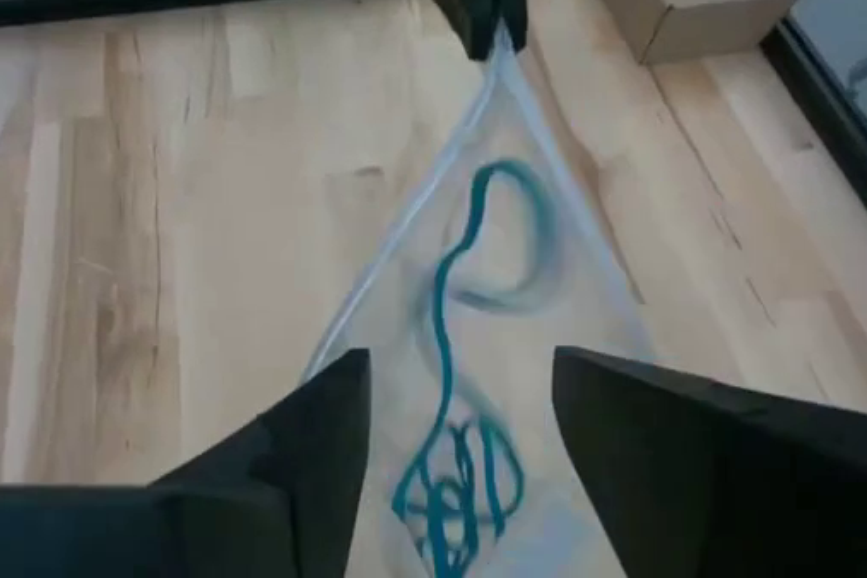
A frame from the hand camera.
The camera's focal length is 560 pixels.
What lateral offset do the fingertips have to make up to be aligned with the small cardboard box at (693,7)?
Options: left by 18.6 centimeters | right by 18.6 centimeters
right by 18.6 centimeters
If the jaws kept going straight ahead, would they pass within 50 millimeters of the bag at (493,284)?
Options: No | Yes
No
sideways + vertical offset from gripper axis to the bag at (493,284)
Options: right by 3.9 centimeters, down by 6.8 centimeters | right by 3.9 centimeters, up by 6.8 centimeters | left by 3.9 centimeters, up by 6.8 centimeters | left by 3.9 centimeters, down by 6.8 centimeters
right by 3.9 centimeters, down by 6.8 centimeters
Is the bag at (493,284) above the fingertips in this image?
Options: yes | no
yes
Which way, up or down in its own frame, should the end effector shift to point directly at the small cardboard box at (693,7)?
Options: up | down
up
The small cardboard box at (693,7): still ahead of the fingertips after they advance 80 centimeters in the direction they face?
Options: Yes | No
No
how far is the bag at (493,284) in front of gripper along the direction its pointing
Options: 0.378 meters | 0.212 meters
0.212 meters
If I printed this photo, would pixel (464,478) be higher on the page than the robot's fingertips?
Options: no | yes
no
